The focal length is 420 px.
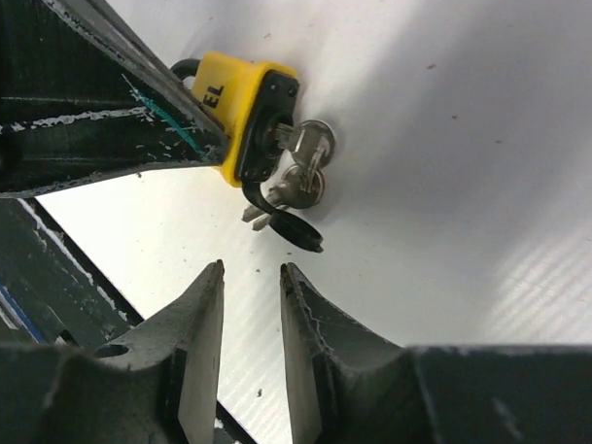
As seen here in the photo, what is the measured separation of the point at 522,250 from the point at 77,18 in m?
0.153

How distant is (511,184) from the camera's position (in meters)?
0.150

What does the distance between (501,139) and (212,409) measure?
12.8 centimetres

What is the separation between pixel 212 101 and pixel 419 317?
114 millimetres

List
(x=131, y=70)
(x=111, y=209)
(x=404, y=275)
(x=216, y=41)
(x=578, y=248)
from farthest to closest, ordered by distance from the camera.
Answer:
1. (x=111, y=209)
2. (x=216, y=41)
3. (x=404, y=275)
4. (x=578, y=248)
5. (x=131, y=70)

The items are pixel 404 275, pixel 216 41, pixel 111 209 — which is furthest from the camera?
pixel 111 209

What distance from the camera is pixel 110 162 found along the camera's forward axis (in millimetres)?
137

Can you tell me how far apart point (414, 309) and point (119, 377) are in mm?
138

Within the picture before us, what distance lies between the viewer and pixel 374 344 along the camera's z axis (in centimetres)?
8.0

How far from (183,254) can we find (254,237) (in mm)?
41

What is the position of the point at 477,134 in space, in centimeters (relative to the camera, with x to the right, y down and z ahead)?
(6.3, -3.1, 15.3)

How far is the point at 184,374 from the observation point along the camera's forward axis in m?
0.067

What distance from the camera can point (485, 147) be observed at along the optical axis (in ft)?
0.501

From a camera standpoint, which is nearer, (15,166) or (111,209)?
(15,166)

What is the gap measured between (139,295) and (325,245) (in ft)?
0.348

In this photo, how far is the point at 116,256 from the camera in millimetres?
220

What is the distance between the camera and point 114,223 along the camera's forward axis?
0.220m

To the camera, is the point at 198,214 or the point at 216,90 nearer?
the point at 216,90

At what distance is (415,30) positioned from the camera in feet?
0.524

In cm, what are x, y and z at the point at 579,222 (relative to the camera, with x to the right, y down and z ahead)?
(9.0, 0.0, 14.3)

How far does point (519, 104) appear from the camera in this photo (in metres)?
0.148

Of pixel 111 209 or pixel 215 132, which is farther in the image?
pixel 111 209

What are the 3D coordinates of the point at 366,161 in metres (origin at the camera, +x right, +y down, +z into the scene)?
(0.027, -0.024, 0.168)
